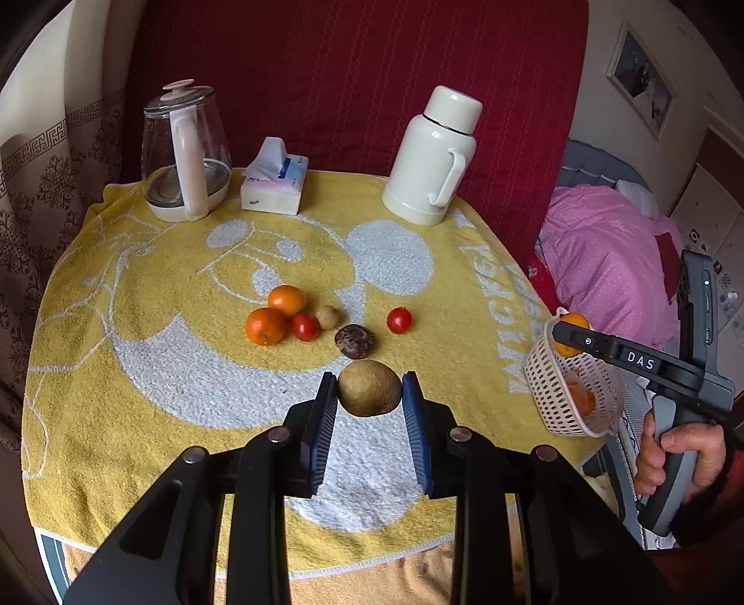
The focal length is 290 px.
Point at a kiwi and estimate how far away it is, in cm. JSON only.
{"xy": [370, 389], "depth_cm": 11.5}
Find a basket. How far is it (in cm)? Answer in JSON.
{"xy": [546, 368], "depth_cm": 28.1}
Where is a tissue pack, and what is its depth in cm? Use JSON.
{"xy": [275, 177], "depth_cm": 39.1}
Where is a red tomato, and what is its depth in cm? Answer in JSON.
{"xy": [399, 318], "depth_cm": 32.1}
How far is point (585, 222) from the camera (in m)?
1.103
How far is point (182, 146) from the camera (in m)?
0.237
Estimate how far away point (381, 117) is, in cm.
78.8
